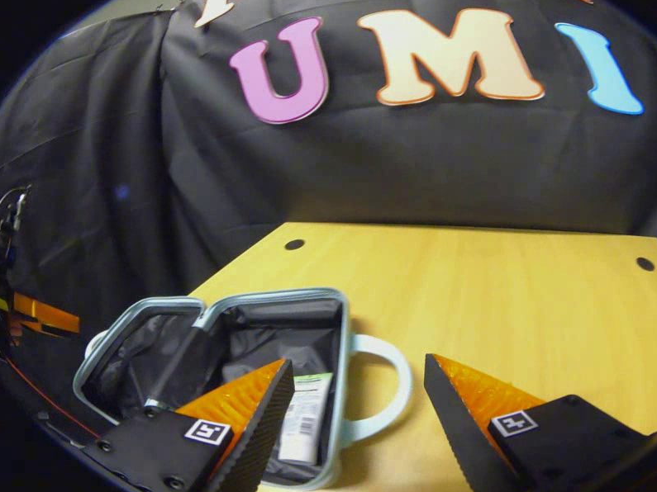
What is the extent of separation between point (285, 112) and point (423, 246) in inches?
20.57

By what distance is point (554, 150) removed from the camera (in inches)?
15.48

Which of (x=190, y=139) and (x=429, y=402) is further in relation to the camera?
(x=190, y=139)

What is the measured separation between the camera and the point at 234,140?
2.426ft

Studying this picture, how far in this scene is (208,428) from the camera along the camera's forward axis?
0.067 meters

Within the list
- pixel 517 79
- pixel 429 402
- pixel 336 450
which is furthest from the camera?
pixel 517 79

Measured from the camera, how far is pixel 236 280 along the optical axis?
23.62 inches

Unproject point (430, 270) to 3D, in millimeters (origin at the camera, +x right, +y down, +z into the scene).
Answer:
(197, 54, 485)

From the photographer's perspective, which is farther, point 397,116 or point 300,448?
point 397,116

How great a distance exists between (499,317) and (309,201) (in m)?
0.591

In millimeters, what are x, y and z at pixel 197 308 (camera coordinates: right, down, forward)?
(-225, 117, 402)

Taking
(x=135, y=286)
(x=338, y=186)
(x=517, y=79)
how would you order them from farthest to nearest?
(x=135, y=286)
(x=338, y=186)
(x=517, y=79)

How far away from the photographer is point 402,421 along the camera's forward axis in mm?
231

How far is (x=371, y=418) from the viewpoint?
0.685 feet

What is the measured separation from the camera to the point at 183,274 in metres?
1.090

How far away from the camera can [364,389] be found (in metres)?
0.290

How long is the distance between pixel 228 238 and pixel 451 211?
801 millimetres

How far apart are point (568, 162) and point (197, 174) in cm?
114.1

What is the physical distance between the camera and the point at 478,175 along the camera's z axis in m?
0.517

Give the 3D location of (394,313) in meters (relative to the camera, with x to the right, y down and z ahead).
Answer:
(0.105, 0.123, 0.405)

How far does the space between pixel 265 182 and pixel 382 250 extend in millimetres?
434

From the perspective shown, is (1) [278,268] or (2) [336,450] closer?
(2) [336,450]

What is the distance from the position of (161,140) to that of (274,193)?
0.591 meters
